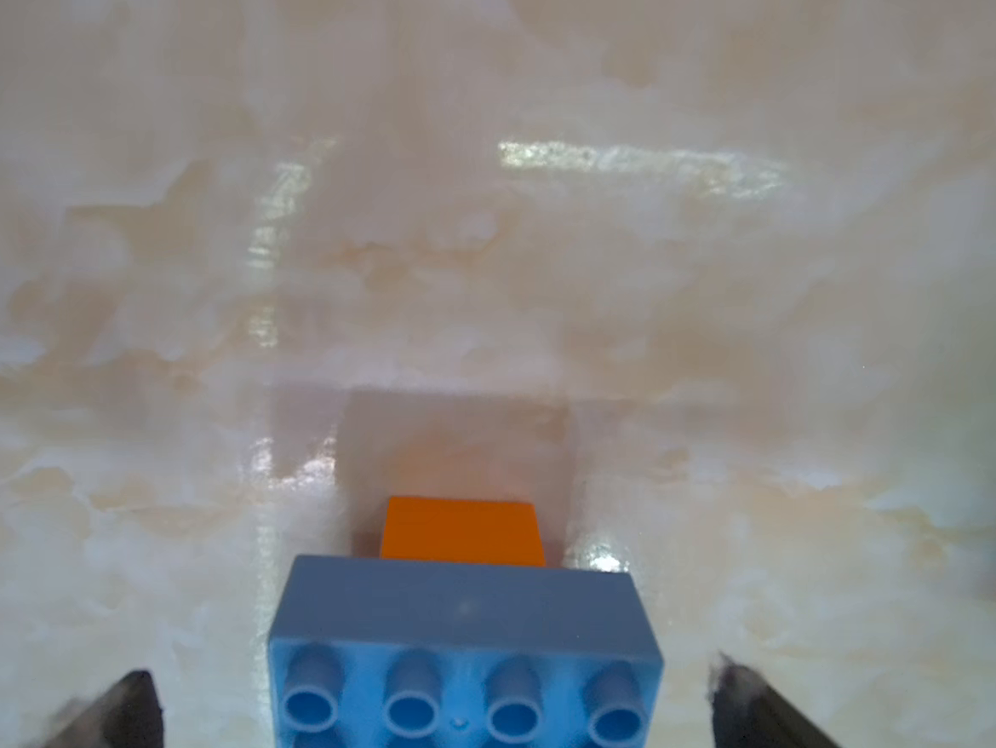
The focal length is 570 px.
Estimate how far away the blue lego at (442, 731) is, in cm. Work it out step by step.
Real size: about 5.7 cm
Edge pixels: (275, 731), (648, 731)
Size in pixels = 648 - 275 = 373 px
Depth = focal length * real size / size in pixels = 570 * 5.7 / 373 = 8.7 cm
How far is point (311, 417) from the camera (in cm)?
12.0
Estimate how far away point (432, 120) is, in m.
0.099
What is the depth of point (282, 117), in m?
0.100
